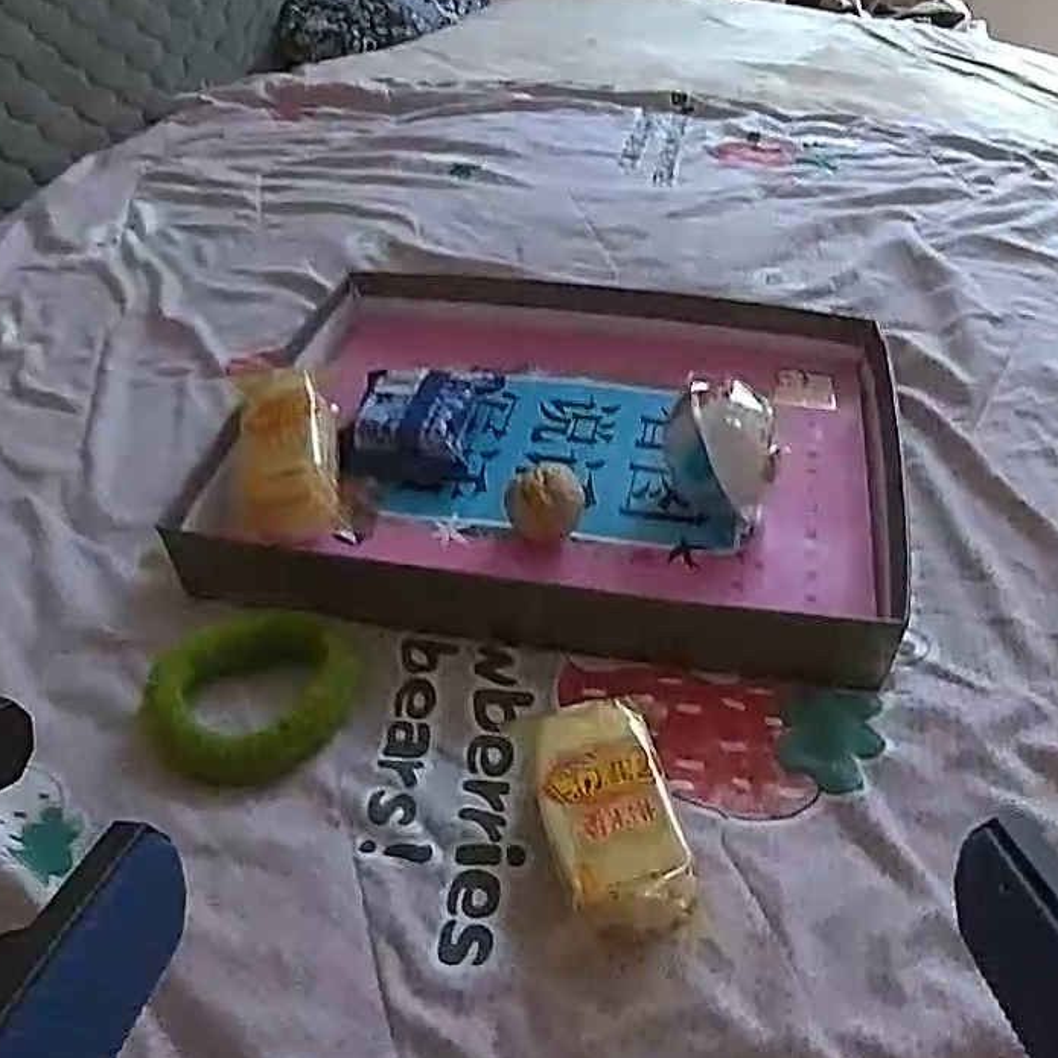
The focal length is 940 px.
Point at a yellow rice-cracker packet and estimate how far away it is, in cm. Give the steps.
Location: (614, 828)
Opposite edges: (549, 840), (670, 798)
Span in the image = sqrt((670 - 549)**2 + (840 - 798)**2) = 128 px
True span ~ 3.8 cm
Depth = focal length * true span / span in the image = 940 * 3.8 / 128 = 27.9 cm
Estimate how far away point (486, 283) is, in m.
0.517
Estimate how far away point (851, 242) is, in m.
0.596
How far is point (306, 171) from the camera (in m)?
0.708
